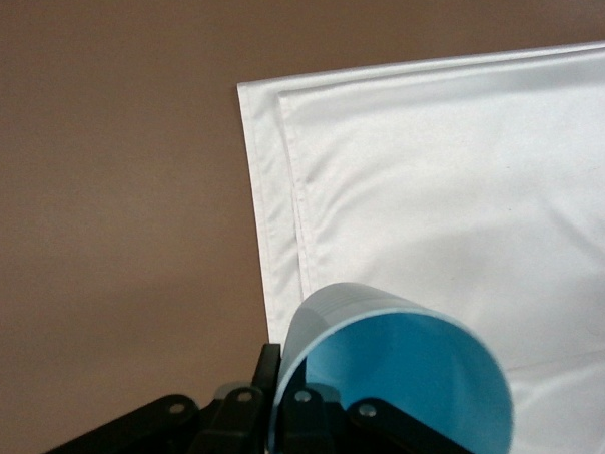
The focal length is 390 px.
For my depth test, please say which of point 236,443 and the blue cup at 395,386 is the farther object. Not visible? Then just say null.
The blue cup at 395,386.
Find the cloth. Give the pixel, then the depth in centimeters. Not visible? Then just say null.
466,185, 43.4 cm
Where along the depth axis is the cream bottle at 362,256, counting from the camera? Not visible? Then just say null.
null
